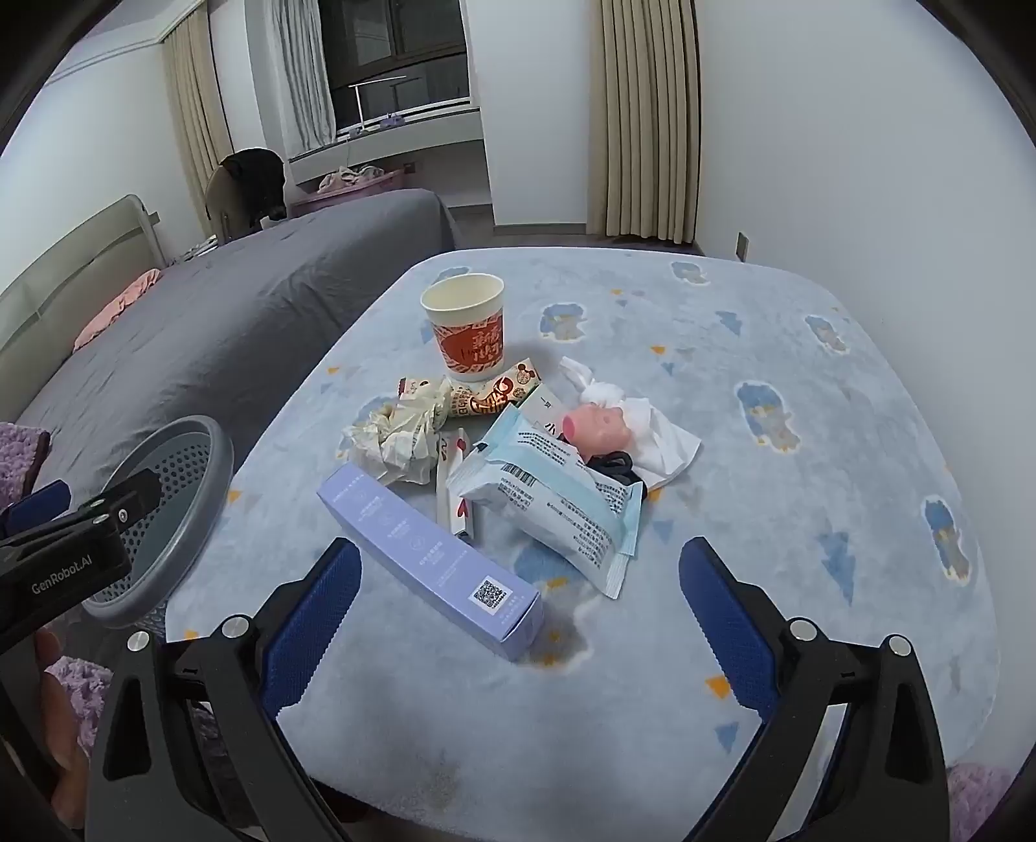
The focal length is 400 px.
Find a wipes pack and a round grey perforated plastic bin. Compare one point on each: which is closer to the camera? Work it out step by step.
Wipes pack: at (519, 471), depth: about 21.6 cm
Round grey perforated plastic bin: at (188, 454), depth: about 37.3 cm
Depths: 21.6 < 37.3
Closer: wipes pack
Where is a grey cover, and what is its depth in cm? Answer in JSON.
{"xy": [235, 326], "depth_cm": 53.5}
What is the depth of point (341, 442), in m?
0.316
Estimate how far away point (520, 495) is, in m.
0.209
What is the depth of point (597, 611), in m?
0.205
